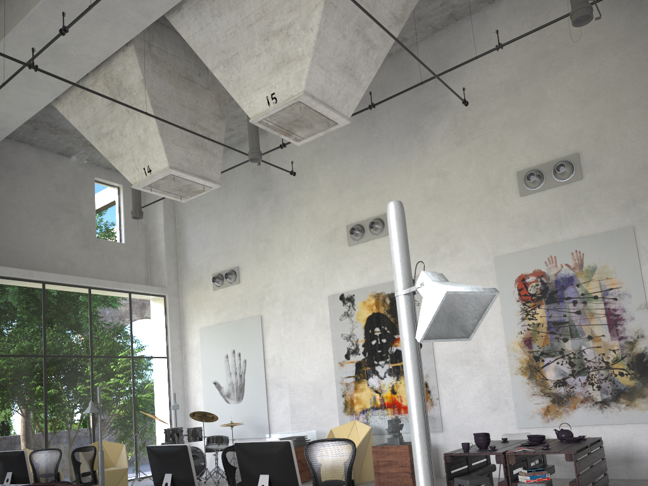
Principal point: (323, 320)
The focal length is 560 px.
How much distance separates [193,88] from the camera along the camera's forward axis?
1042 centimetres

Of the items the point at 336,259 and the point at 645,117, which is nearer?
the point at 645,117

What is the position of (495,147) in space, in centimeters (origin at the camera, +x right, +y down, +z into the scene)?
(311, -314, 1010)

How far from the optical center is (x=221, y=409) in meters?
14.6

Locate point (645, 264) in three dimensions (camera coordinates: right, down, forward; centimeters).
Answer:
(494, -86, 853)

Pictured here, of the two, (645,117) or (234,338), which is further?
(234,338)

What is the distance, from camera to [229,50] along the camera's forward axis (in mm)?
8485

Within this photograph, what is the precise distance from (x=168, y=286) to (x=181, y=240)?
1.47 meters

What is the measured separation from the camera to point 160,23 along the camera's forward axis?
10010mm

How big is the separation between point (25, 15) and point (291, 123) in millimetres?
4393

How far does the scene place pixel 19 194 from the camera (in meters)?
13.5

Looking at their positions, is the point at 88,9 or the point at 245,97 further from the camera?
the point at 245,97

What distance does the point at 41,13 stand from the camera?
27.9 feet

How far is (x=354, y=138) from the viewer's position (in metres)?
12.0

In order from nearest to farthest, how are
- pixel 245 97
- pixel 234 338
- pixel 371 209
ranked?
1. pixel 245 97
2. pixel 371 209
3. pixel 234 338

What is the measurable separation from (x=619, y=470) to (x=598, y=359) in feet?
5.67

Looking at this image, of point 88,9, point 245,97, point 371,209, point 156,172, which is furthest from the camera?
point 371,209

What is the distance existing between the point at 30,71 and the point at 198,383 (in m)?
8.39

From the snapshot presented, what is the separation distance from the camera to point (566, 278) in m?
9.20

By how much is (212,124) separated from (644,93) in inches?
292

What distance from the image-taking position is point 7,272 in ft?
40.2

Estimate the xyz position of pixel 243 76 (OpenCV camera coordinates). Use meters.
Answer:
(-1.22, -3.70, 8.46)

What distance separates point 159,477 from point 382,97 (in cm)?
907
